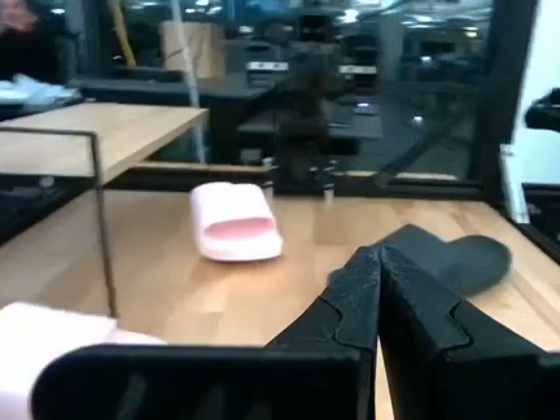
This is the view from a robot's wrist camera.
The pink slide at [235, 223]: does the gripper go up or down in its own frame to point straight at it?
Down
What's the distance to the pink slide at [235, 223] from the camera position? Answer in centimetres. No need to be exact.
Roughly 52 cm
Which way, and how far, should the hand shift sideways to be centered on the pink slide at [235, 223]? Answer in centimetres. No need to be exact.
Left: 14 cm
